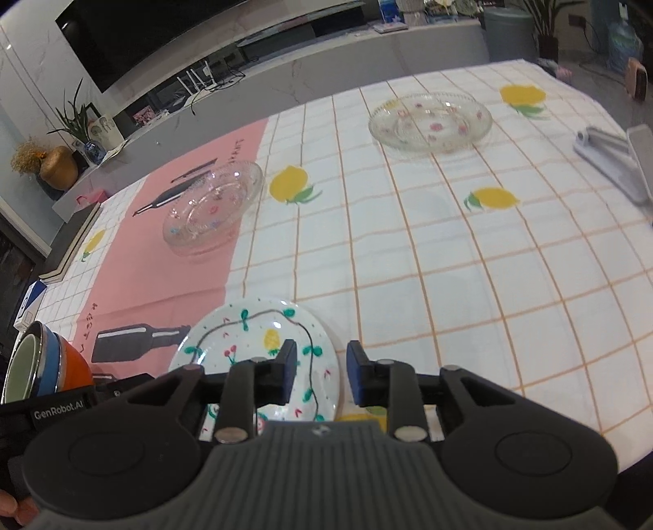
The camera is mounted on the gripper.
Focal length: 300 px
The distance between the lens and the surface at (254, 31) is 125 cm.
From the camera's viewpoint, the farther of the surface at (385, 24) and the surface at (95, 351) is the surface at (385, 24).
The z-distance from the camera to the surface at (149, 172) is 166 cm.
